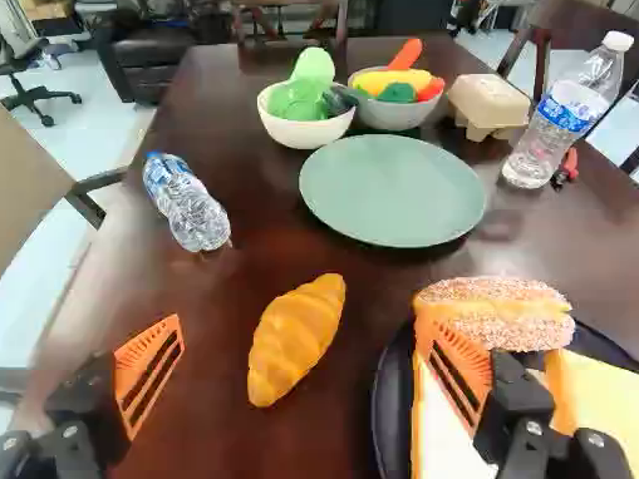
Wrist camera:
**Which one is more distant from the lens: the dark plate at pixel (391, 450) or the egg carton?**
egg carton

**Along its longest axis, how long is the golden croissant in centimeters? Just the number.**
13.4

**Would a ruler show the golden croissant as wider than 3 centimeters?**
Yes.

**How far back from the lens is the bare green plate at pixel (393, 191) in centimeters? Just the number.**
42.4

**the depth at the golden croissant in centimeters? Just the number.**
24.4

